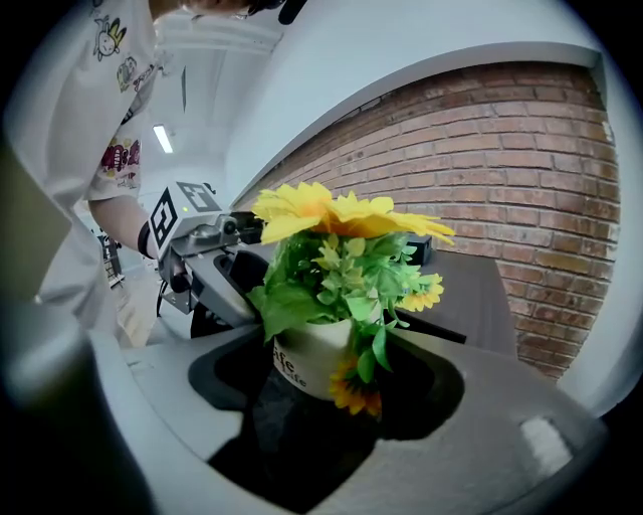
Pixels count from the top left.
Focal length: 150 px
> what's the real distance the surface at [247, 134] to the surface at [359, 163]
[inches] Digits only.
68
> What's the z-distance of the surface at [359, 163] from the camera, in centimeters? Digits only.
67
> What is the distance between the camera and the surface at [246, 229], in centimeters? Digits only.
126
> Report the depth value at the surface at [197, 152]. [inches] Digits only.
110
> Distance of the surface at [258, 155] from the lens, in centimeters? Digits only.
131
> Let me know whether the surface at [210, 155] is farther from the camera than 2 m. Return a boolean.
True
